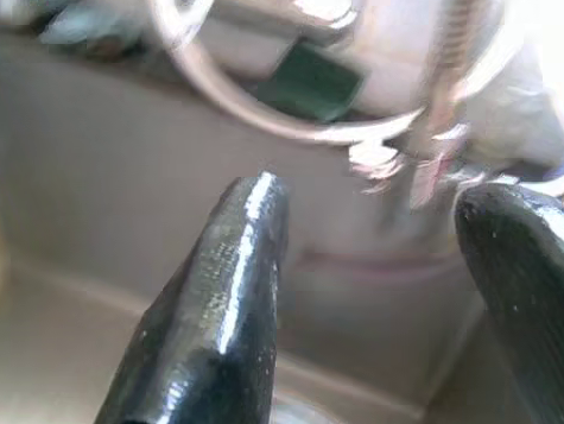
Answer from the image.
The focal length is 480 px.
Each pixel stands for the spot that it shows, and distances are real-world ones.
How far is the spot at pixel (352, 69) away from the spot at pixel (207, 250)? Approx. 32.3 centimeters
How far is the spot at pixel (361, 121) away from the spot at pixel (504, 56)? Approx. 10.6 centimeters
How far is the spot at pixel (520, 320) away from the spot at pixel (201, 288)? Approx. 4.9 centimeters
